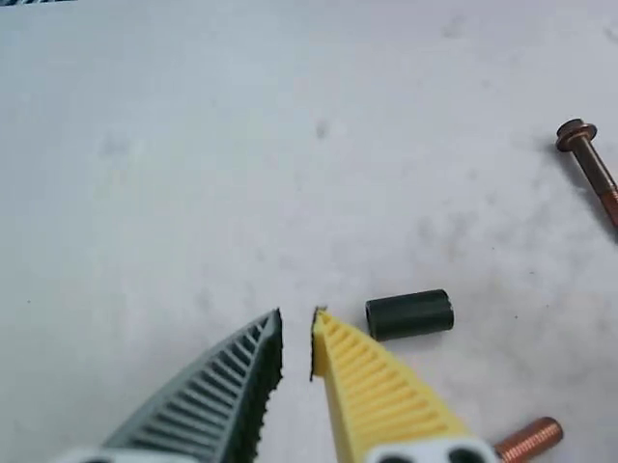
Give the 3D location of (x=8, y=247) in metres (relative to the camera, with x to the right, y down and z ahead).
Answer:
(-0.154, 0.007, 0.223)

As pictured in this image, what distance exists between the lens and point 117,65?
311mm

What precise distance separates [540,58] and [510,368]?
20.9 centimetres

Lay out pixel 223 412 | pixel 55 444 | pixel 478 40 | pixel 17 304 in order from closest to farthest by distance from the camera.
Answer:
pixel 223 412
pixel 55 444
pixel 17 304
pixel 478 40

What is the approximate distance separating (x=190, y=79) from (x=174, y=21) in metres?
0.079

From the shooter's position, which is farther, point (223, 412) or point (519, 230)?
point (519, 230)

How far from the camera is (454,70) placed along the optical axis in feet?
0.915

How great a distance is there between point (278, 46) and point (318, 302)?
202mm

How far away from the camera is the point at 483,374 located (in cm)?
17.1

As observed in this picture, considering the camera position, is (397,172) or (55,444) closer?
(55,444)

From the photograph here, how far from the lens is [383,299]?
17.9 centimetres

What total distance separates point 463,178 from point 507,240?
1.62 inches

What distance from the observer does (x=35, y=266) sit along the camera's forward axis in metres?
0.215

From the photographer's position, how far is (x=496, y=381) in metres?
0.169

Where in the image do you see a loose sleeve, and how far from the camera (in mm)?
(409, 315), 174 mm

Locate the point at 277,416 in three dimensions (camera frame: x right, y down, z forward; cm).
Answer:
(-1.2, 7.0, 16.8)

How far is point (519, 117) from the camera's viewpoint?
250 mm

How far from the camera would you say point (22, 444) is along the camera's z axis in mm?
167
